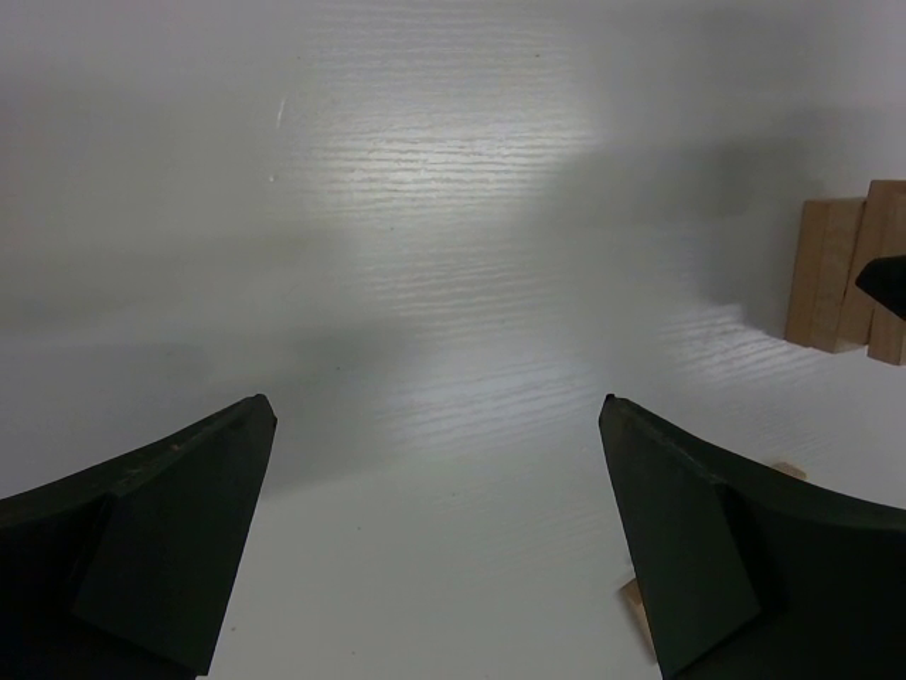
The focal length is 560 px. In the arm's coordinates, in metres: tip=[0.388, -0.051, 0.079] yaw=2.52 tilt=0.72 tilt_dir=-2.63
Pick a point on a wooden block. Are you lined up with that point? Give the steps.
Wooden block: pixel (857, 312)
Where the gripper would land if lowered straight down: (375, 348)
Error right in the picture ~ 0.224 m
Error up in the picture ~ 0.004 m
Picture right, in the arm's axes = (cos(yaw), sin(yaw)) = (cos(2.52), sin(2.52)) = (-0.813, 0.582)
Picture up, in the arm's axes = (-sin(yaw), cos(yaw)) = (-0.582, -0.813)
Move = error right * picture right + error up * picture up = 0.224 * (-0.813, 0.582) + 0.004 * (-0.582, -0.813) = (-0.184, 0.127) m
New position = tip + move = (0.388, -0.051) + (-0.184, 0.127) = (0.204, 0.076) m
Distance to move = sqrt((-0.184)**2 + 0.127**2) = 0.224 m
Lined up (within 0.02 m)? 0.224 >= 0.02, so no
